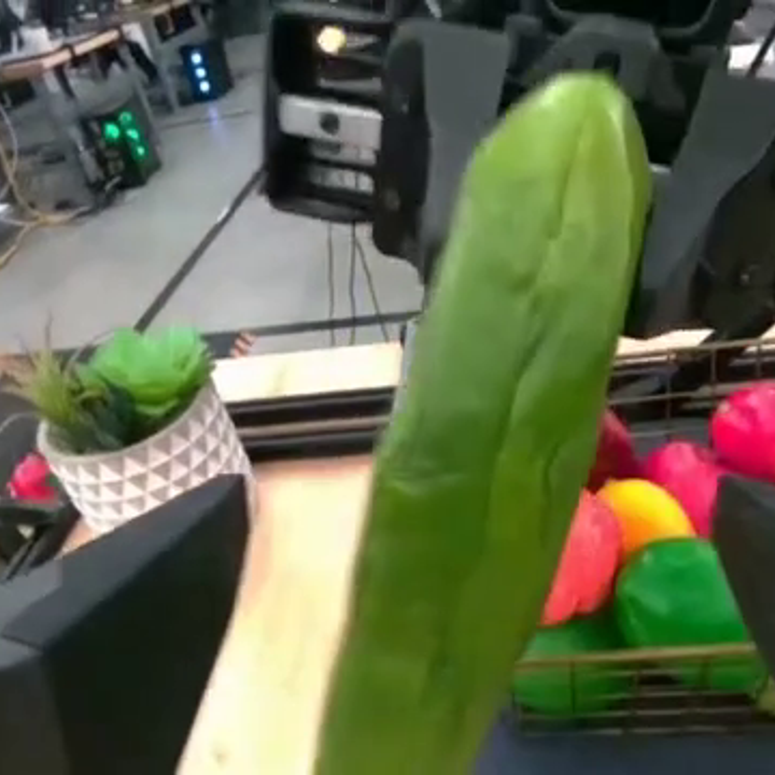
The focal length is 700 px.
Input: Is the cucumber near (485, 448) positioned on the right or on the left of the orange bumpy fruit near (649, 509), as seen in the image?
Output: Left
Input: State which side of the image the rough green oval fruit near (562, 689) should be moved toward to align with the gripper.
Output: Left
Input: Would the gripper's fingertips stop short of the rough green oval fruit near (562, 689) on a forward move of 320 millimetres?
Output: No
